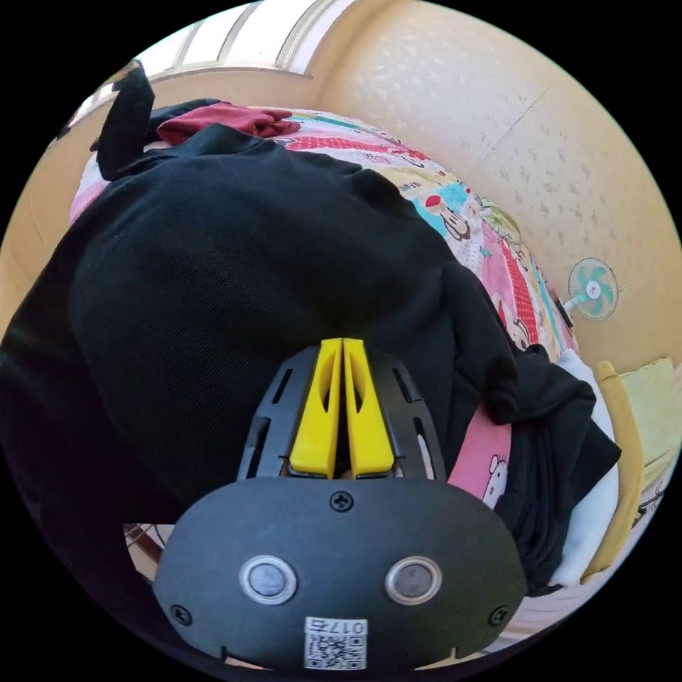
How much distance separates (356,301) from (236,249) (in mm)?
110

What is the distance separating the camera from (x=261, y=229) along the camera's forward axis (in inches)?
5.85

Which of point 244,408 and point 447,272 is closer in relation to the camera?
point 244,408

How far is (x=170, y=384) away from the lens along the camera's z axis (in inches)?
3.67

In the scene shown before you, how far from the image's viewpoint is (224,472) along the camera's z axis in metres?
0.098

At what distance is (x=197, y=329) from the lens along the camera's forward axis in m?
0.108

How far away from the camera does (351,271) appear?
0.572 ft

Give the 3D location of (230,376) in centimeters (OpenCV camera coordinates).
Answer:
(-7.0, 1.7, 11.2)

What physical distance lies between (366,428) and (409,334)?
127 mm

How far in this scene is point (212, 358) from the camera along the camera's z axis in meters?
0.109

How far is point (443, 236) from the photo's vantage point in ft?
1.171

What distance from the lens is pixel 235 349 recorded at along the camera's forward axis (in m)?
0.117

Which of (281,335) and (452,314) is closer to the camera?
(281,335)

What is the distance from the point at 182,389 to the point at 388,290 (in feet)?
0.612

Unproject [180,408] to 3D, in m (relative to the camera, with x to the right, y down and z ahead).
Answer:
(-0.097, 0.035, 0.094)

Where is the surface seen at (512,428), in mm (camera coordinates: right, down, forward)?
(228, 106, 196)

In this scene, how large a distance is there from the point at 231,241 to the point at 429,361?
19.7 centimetres

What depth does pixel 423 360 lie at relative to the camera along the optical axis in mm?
167

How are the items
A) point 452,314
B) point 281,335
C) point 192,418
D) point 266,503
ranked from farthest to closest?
point 452,314 → point 281,335 → point 192,418 → point 266,503

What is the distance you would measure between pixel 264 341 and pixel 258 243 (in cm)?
8.6

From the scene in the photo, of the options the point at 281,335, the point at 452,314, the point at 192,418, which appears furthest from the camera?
the point at 452,314

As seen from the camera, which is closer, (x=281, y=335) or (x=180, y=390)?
(x=180, y=390)

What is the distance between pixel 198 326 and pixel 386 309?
0.154m
